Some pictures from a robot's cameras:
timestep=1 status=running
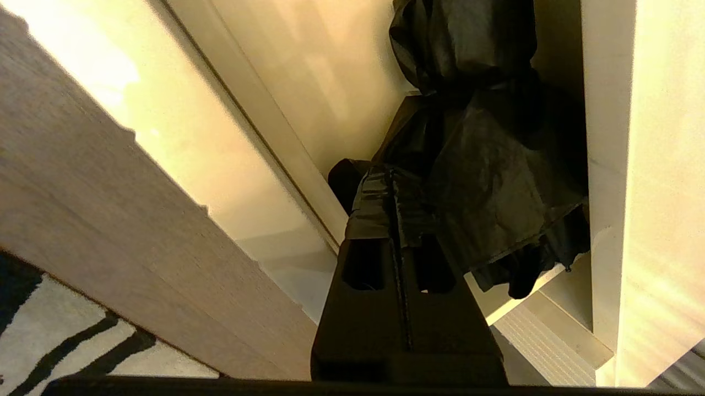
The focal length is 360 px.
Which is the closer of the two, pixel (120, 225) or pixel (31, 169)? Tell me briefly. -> Closer: pixel (31, 169)
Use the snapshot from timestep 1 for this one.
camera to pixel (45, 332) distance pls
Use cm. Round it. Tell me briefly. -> Roughly 49 cm.
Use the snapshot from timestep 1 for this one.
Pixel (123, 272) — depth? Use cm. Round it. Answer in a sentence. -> Pixel (123, 272) sits about 50 cm away.
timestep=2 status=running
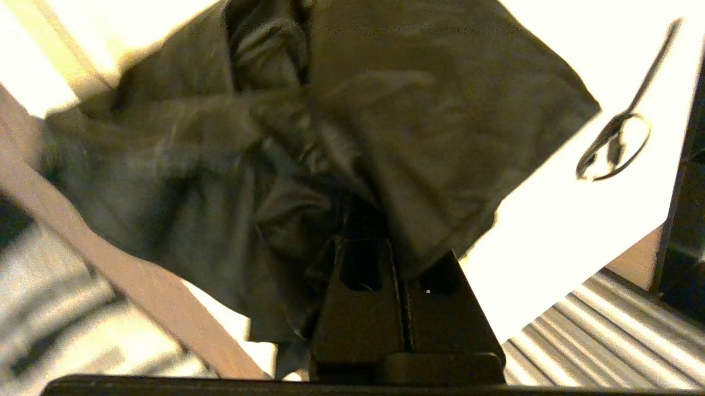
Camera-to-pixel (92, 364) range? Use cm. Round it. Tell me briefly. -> 64 cm or so.
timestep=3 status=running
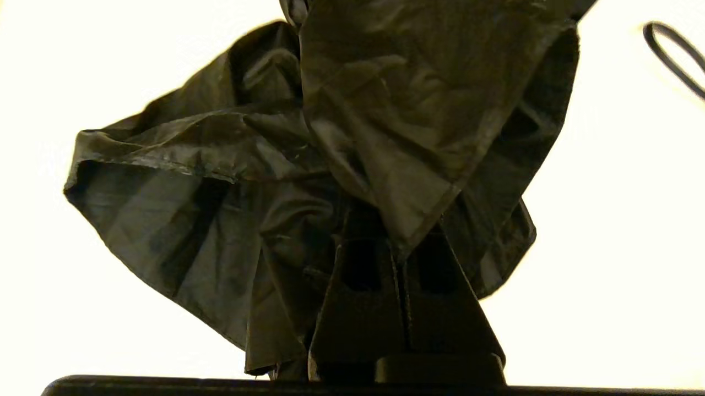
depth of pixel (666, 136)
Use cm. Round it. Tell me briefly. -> 24 cm or so.
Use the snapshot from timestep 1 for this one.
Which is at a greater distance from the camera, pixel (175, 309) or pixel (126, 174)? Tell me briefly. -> Pixel (175, 309), I'd say.
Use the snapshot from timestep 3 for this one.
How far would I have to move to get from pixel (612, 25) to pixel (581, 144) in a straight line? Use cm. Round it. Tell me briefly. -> Somewhere around 8 cm.
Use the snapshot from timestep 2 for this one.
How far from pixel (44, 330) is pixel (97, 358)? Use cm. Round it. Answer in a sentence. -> My estimate is 11 cm.
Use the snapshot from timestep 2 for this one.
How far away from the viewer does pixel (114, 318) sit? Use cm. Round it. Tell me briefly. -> About 63 cm.
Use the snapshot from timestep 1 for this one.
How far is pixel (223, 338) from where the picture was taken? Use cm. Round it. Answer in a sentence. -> The camera is 63 cm from pixel (223, 338).
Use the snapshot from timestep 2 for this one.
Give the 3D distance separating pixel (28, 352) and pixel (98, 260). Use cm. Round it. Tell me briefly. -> Looks like 19 cm.
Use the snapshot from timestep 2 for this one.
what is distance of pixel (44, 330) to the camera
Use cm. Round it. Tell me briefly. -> Around 58 cm.
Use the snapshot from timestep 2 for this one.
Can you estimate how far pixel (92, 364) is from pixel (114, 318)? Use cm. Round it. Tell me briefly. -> Straight line: 10 cm.
